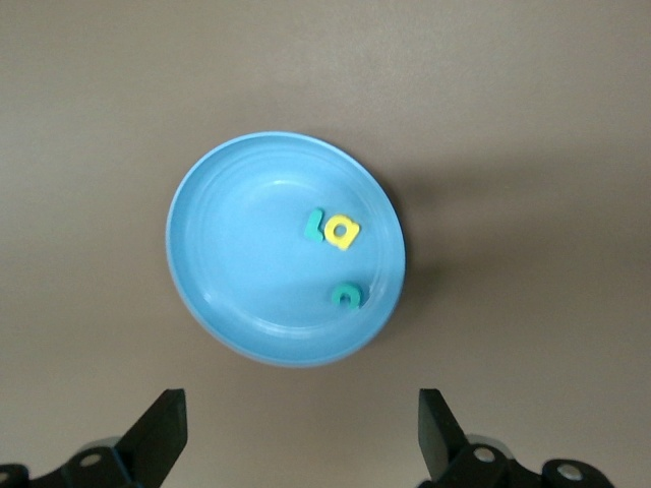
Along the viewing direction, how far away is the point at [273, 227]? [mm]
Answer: 328 millimetres.
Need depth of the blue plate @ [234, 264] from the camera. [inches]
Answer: 13.6 inches.
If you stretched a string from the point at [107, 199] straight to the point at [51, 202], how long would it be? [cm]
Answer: 6.0 centimetres.
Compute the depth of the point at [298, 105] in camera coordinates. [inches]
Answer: 11.9 inches.
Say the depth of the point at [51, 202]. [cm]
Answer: 36.7 centimetres.
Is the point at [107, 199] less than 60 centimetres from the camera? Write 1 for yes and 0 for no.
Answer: 1
